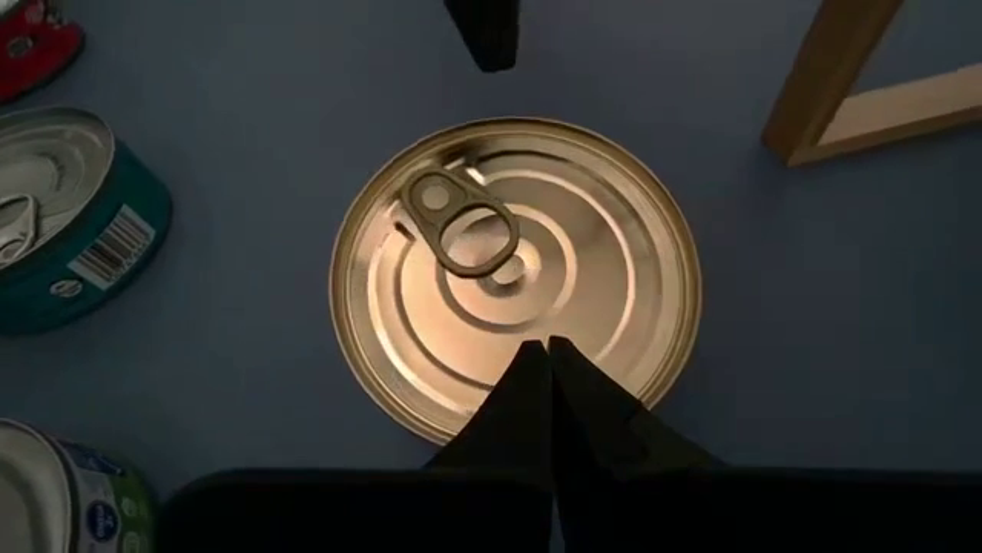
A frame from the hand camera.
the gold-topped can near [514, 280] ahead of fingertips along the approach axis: 4 centimeters.
